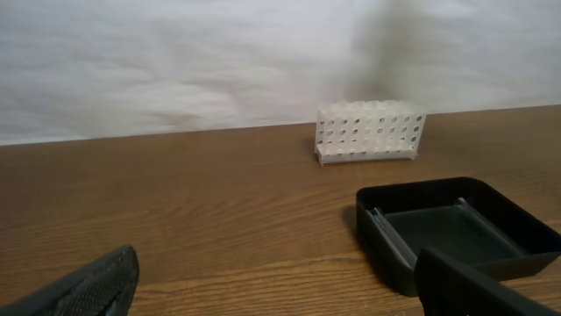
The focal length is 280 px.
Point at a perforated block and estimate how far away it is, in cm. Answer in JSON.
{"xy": [370, 132], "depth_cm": 48.5}
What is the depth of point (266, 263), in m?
0.312
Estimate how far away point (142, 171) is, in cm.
48.0
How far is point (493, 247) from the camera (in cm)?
32.9
